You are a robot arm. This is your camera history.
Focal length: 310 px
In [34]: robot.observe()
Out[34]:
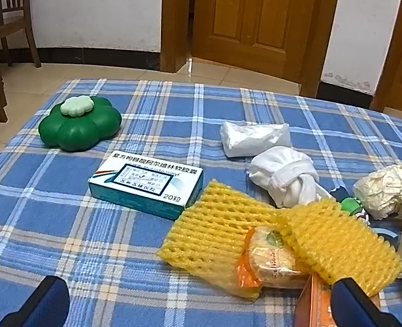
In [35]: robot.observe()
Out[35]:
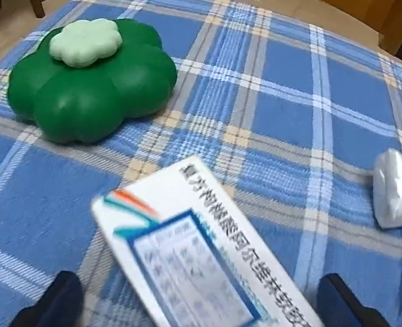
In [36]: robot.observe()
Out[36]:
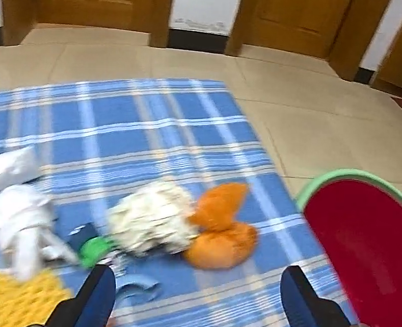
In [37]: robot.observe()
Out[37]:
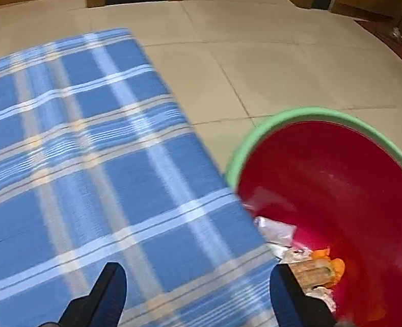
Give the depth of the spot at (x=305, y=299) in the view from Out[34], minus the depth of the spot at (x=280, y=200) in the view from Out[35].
2.3 cm
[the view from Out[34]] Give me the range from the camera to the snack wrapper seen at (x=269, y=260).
18.7 cm
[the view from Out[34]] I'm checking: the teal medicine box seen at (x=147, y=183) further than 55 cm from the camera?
no
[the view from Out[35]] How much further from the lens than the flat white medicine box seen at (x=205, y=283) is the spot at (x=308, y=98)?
8.7 cm
